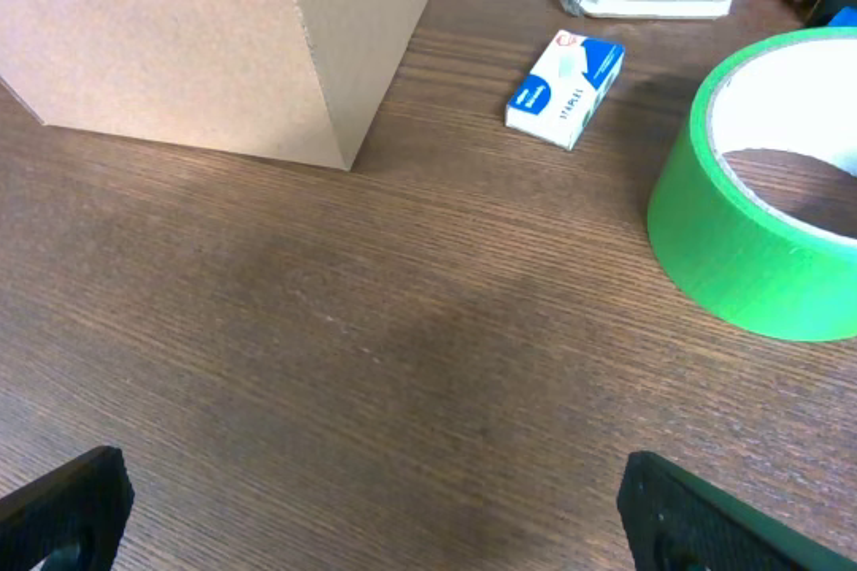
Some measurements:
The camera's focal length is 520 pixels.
vertical offset of the tape roll from the tool axis in the gripper's own frame?
up 1.1 cm
Along the approach direction, how far is the tape roll past the fingertips?
approximately 6.5 cm
Does the tape roll appear on the right-hand side relative to the gripper? Write 1 for yes and 0 for no.
1
